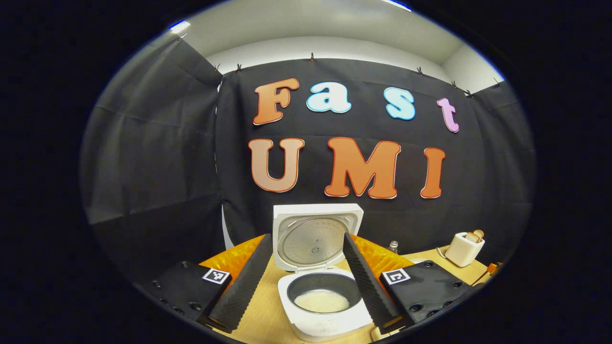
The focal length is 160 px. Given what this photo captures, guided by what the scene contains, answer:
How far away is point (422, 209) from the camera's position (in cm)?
59.7

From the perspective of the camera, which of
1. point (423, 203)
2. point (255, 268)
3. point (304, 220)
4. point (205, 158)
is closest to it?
point (255, 268)

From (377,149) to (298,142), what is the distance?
1.212 feet

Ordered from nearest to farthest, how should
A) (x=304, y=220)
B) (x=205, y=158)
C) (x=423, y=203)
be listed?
(x=304, y=220) < (x=423, y=203) < (x=205, y=158)

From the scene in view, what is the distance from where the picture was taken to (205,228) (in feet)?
2.047

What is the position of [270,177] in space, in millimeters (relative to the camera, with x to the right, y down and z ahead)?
(-179, 24, 752)

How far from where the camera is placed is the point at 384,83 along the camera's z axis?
0.625 meters

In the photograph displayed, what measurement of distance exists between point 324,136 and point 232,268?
0.674m

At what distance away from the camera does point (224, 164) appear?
79.7 centimetres

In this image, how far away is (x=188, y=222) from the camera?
50.7 cm

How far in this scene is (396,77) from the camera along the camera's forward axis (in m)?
0.609

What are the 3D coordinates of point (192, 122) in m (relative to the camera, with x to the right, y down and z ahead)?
(-0.585, -0.298, 0.588)

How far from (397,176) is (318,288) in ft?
2.028

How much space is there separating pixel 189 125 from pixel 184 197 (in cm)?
39.6

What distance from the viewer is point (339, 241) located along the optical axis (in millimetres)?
362

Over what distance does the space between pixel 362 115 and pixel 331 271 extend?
28.93 inches

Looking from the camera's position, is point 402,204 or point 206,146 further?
point 206,146

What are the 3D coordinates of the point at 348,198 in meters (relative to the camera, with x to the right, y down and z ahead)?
(0.193, 0.131, 0.671)

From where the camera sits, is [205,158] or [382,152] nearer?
[382,152]

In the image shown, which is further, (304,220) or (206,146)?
(206,146)

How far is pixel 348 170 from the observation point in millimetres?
662

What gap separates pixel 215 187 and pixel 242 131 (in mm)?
397

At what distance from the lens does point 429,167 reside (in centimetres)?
58.7
